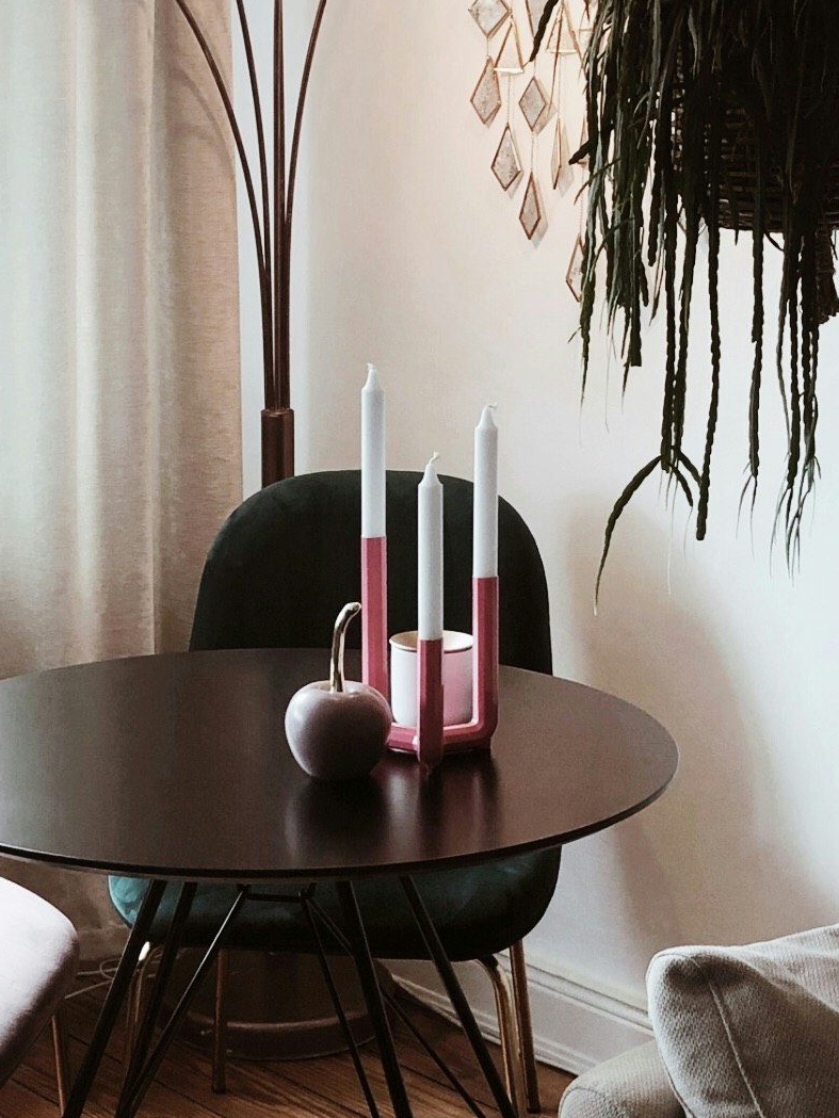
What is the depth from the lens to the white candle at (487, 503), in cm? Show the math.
Opposite edges: (486, 406), (485, 577)
Physical size parallel to the image plane ≈ 16.3 cm
Size in pixels = √((486 - 485)² + (577 - 406)²) = 171 px
Focal length ≈ 2150 px
Distance from the camera = focal length · physical size / size in pixels = 2150 · 16.3 / 171 = 204.9 cm
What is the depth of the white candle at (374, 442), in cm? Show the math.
Opposite edges: (373, 366), (373, 538)
Physical size parallel to the image plane ≈ 16.4 cm
Size in pixels = 538 - 366 = 172 px
Distance from the camera = focal length · physical size / size in pixels = 2150 · 16.4 / 172 = 205.0 cm
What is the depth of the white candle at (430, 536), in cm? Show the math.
Opposite edges: (433, 454), (432, 639)
Physical size parallel to the image plane ≈ 17.7 cm
Size in pixels = √((433 - 432)² + (639 - 454)²) = 185 px
Distance from the camera = focal length · physical size / size in pixels = 2150 · 17.7 / 185 = 205.7 cm
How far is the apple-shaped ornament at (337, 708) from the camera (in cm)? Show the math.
Opposite edges: (336, 616), (379, 759)
Physical size parallel to the image plane ≈ 13.8 cm
Size in pixels = √((379 - 336)² + (759 - 616)²) = 149 px
Distance from the camera = focal length · physical size / size in pixels = 2150 · 13.8 / 149 = 199.1 cm
